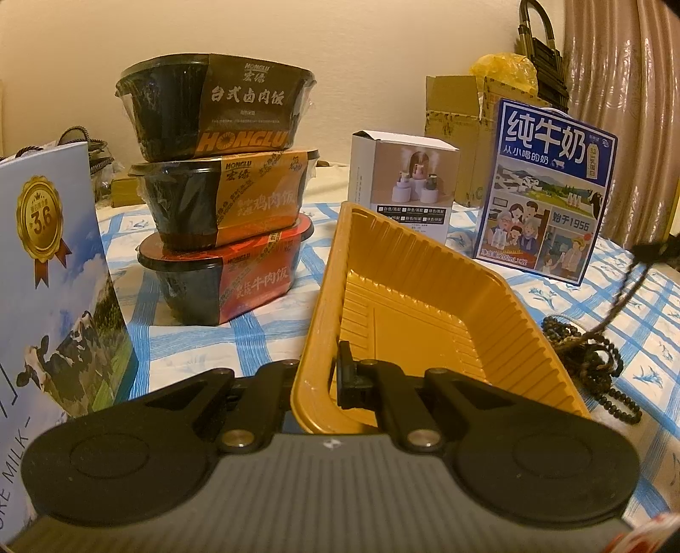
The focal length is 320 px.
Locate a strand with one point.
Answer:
(619, 305)

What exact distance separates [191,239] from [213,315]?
0.08 m

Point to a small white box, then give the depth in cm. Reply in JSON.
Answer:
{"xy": [404, 179], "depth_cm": 41.1}

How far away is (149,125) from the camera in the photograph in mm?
213

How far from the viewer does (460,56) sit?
1.13 meters

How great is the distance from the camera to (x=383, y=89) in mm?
1122

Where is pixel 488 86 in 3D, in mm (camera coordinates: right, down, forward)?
(447, -513, 696)

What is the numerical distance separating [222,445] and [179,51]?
1.19 metres

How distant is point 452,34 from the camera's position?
42.11 inches

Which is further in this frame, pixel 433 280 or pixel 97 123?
pixel 97 123

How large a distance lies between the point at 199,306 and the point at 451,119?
0.90m

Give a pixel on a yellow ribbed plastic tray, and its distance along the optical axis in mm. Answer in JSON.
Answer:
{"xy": [408, 306], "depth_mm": 324}

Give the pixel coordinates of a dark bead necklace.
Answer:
[595,362]

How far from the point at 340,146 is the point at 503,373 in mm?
1115

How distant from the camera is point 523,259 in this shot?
1.548 ft

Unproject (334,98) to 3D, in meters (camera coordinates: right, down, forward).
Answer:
(0.018, -0.652, 1.084)

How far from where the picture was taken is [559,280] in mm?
453

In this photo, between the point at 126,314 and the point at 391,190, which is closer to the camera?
the point at 126,314

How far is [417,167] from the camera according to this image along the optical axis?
405 mm

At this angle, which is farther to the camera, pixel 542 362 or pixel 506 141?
pixel 506 141

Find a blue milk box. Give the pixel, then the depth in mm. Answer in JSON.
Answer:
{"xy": [548, 192], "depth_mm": 414}

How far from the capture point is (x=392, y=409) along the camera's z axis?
0.240 feet

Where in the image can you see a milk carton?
(47, 277)
